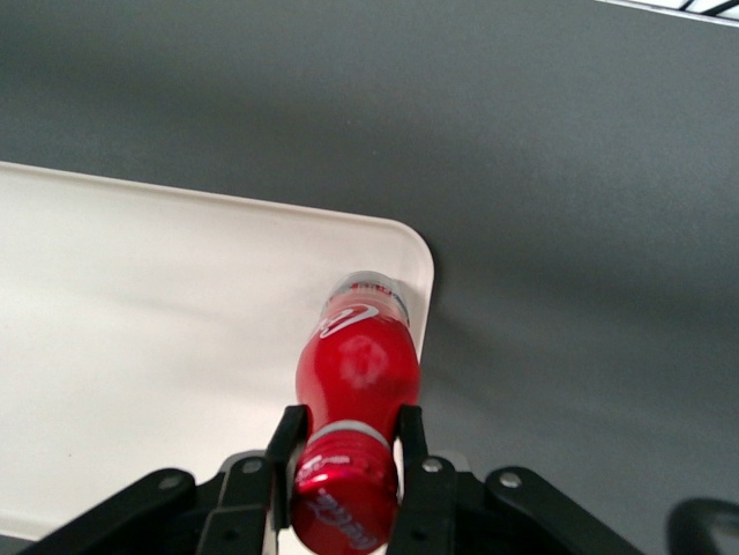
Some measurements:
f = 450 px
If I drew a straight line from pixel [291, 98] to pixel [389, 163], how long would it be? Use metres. 0.081 m
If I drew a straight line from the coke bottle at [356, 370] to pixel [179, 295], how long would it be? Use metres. 0.204 m
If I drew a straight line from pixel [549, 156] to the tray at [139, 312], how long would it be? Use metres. 0.307 m
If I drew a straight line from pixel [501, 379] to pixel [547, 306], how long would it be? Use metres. 0.060 m
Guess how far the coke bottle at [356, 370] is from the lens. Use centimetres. 16.2 cm
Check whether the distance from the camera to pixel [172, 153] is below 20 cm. No
